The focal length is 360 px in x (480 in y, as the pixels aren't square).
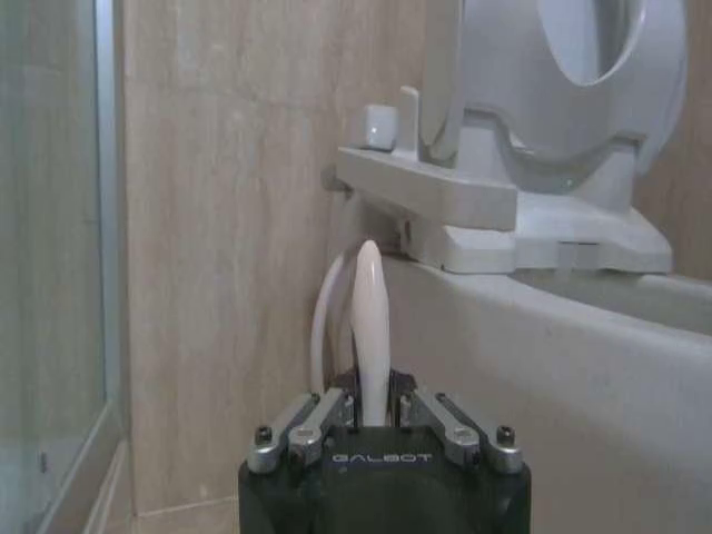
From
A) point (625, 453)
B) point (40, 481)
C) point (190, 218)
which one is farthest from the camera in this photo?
point (190, 218)

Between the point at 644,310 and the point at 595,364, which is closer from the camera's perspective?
the point at 595,364

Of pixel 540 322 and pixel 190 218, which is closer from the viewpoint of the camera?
pixel 540 322

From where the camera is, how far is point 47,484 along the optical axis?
0.396 m

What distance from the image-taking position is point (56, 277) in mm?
439

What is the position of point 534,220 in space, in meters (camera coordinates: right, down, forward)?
(0.233, -0.052, 0.474)

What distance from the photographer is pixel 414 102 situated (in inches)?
19.48

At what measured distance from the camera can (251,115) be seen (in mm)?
558

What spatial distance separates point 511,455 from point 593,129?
20.13 inches

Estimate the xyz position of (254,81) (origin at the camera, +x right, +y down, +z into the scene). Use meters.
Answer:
(-0.158, -0.221, 0.557)

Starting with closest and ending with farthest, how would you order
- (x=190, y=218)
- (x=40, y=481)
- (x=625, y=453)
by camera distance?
(x=625, y=453) → (x=40, y=481) → (x=190, y=218)

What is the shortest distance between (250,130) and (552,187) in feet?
1.486

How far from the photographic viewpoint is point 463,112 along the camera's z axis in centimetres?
43.4

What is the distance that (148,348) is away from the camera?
20.62 inches

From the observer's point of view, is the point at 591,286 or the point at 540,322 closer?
the point at 540,322

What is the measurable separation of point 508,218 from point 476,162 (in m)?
0.203

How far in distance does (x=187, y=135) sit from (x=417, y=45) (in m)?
0.416

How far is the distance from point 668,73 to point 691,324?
25.5 centimetres

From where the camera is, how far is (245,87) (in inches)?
21.75

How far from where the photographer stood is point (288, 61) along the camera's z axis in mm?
574

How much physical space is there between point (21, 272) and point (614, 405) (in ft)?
1.875

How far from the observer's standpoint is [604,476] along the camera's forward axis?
10.10 inches

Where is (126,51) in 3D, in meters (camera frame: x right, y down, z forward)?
(-0.315, -0.227, 0.494)
